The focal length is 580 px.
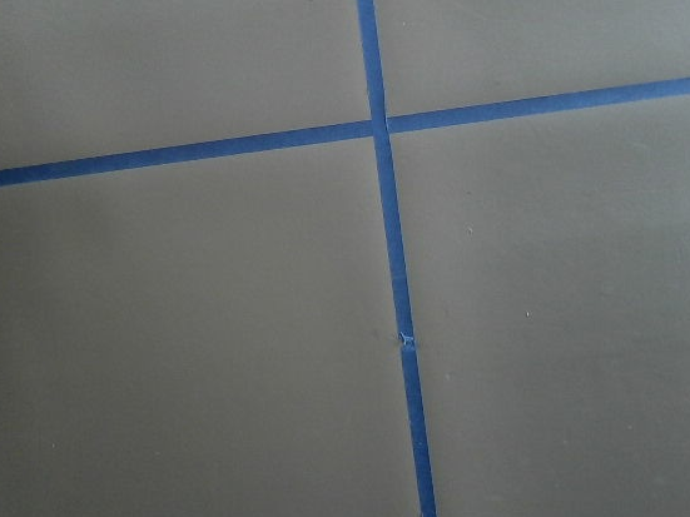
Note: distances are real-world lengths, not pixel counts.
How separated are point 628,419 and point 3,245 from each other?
1.345ft

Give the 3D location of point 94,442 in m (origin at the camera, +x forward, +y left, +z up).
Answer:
(0.383, 0.163, -0.120)

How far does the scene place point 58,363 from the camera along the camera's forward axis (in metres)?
0.378

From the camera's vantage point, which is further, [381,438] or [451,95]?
[381,438]

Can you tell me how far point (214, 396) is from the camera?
1.233ft

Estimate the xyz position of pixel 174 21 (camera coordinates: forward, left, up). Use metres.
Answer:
(0.353, 0.102, 0.142)

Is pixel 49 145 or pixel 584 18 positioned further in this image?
pixel 49 145

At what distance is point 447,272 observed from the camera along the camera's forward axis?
1.184ft

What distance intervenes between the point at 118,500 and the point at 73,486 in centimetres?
3.1

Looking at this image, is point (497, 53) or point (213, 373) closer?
point (497, 53)

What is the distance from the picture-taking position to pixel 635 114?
34.6cm

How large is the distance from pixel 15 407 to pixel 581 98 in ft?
1.333

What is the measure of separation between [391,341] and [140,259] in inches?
6.50

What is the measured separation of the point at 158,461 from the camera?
38.2cm

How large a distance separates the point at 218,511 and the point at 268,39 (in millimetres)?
301

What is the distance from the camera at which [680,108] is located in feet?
1.129

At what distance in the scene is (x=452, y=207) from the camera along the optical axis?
357mm

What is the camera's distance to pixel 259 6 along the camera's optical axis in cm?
35.0

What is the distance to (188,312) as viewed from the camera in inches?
14.61

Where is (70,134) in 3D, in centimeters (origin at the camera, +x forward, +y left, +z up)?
(36.3, 16.8, 7.6)

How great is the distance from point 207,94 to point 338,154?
0.286 ft
